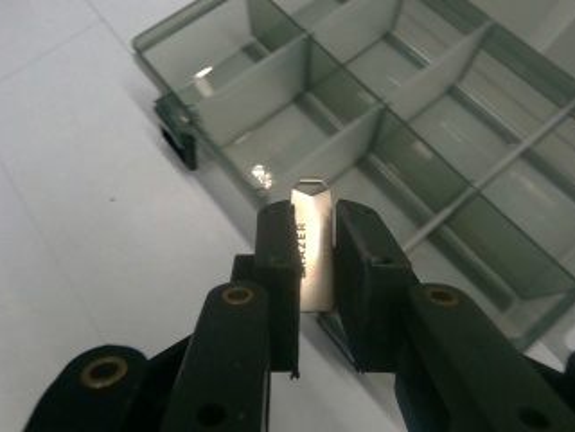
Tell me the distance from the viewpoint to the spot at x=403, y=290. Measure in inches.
2.8 inches.

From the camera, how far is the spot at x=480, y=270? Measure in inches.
6.9 inches.

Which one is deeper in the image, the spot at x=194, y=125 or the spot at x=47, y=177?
The spot at x=47, y=177.

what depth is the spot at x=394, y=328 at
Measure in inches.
2.9 inches.

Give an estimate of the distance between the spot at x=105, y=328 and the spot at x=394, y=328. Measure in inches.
5.7 inches.

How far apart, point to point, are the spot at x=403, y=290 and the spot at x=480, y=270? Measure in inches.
4.8 inches.

